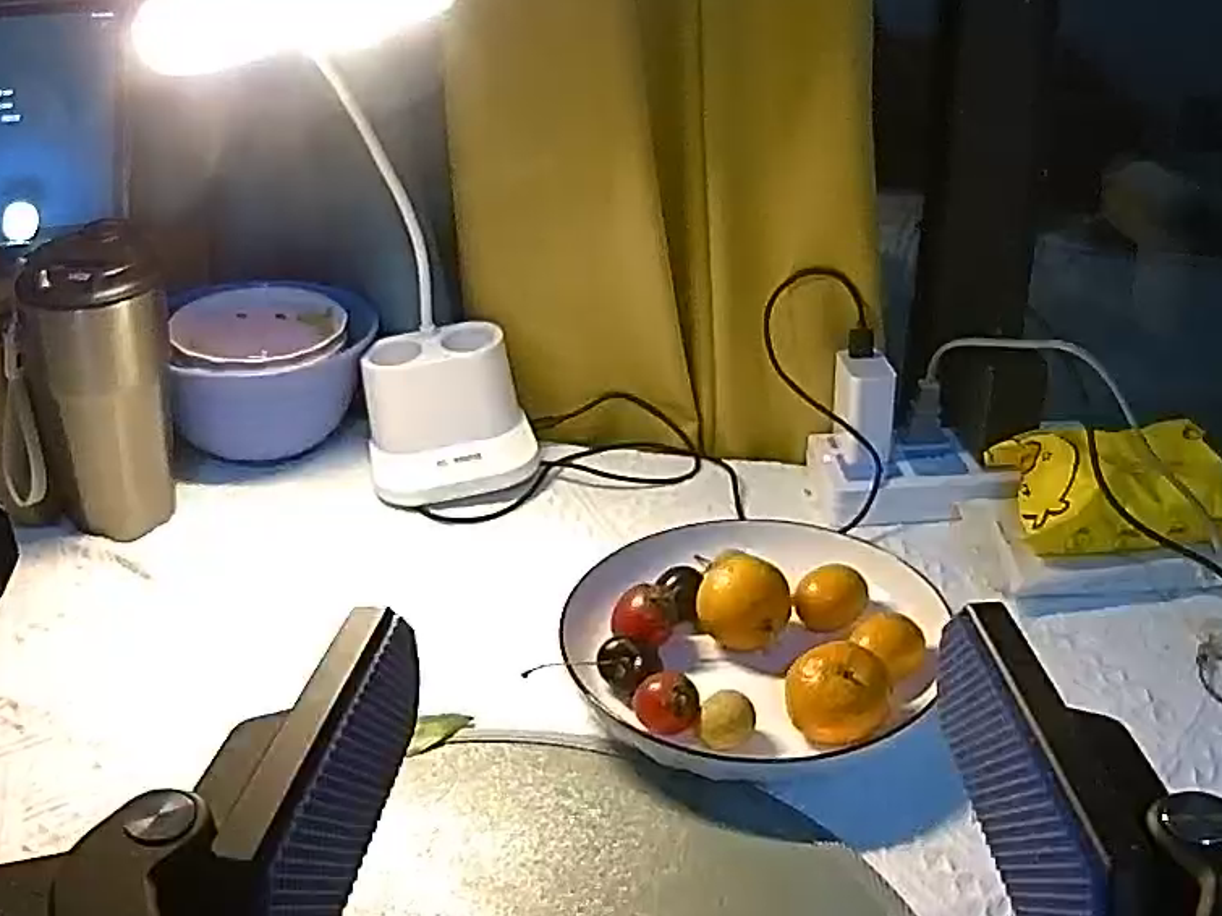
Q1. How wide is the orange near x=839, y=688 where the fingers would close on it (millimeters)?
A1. 42 millimeters

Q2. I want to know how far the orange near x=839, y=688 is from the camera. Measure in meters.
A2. 0.382 meters from the camera.

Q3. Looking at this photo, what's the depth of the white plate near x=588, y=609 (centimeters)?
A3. Roughly 45.4 centimeters.

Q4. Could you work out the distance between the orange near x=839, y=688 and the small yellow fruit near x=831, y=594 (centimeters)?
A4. My estimate is 7.7 centimeters.

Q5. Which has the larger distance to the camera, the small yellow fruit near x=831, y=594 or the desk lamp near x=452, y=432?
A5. The desk lamp is further away.

